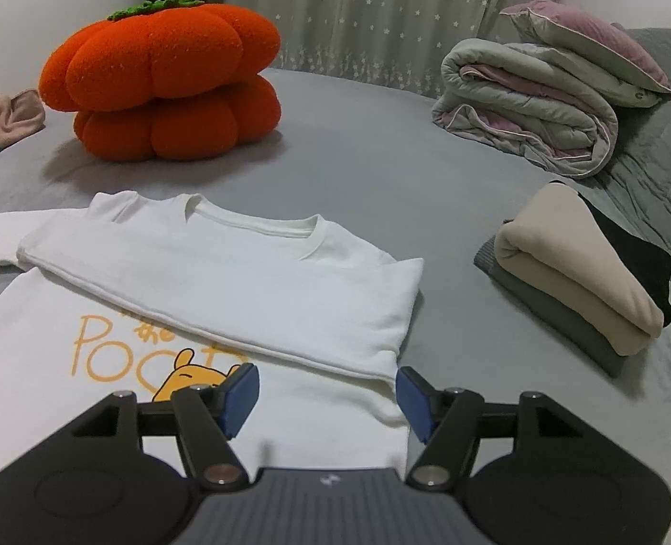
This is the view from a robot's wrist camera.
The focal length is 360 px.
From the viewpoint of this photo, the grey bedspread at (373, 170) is 20.0 inches away.
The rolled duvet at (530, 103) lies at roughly 27.6 inches from the camera.
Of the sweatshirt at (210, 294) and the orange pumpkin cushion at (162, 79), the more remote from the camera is the orange pumpkin cushion.
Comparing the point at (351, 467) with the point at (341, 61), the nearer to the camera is the point at (351, 467).
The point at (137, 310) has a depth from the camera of 9.1 inches.
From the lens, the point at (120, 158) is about 16.7 inches away.
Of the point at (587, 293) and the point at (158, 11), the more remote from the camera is the point at (158, 11).
